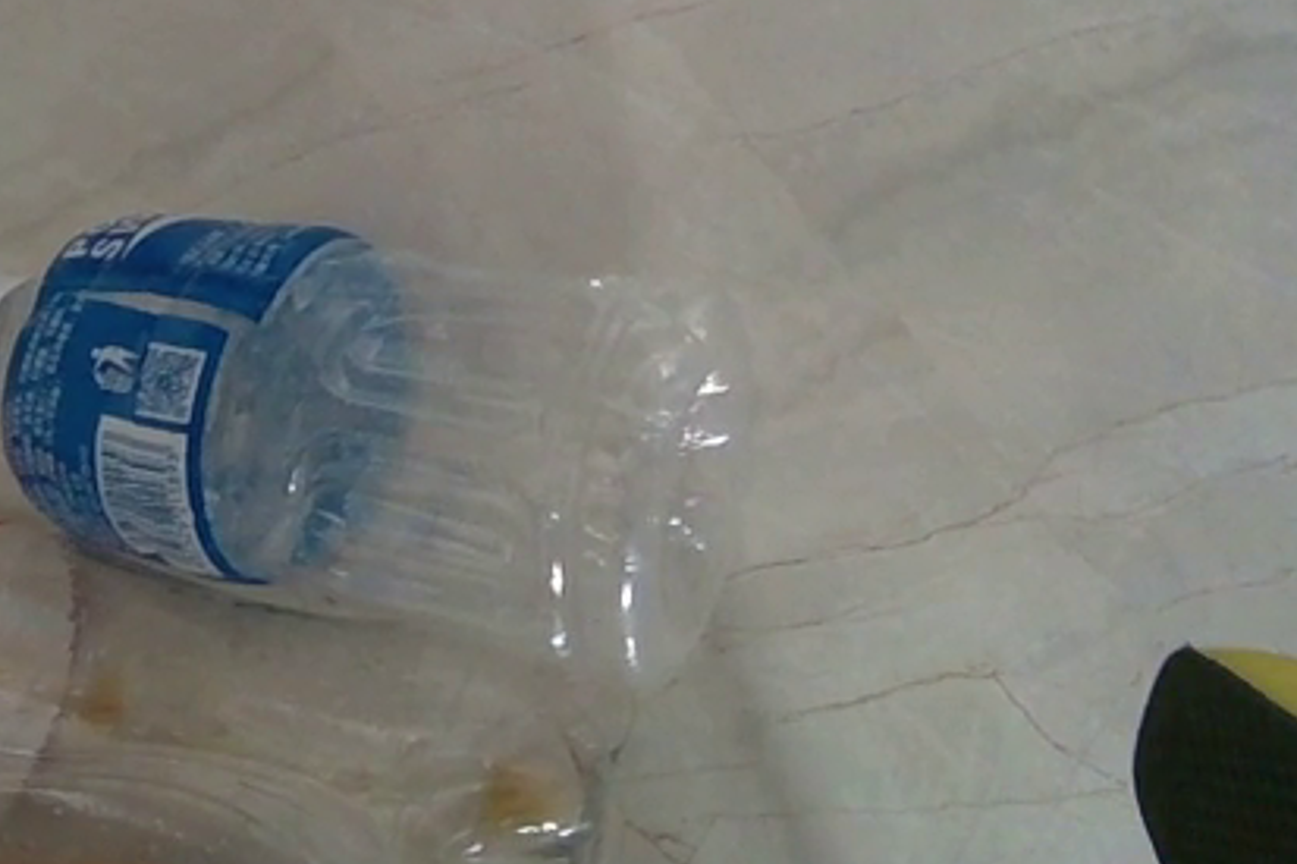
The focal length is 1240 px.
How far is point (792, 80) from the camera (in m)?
0.258
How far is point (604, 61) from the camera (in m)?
0.268
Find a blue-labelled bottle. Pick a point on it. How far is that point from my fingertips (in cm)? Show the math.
Where the fingertips would meet: at (529, 720), depth ≈ 9.3 cm
Blue-labelled bottle: at (318, 422), depth ≈ 18.9 cm
Ahead = object depth − fingertip depth = 18.9 − 9.3 = 9.6 cm
Right of the fingertips ≈ -3.1 cm
Down from the fingertips ≈ -0.9 cm
Distance = √(ahead² + right² + down²) = √(9.6² + (-3.1)² + (-0.9)²) = 10.1 cm
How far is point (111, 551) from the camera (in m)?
0.215
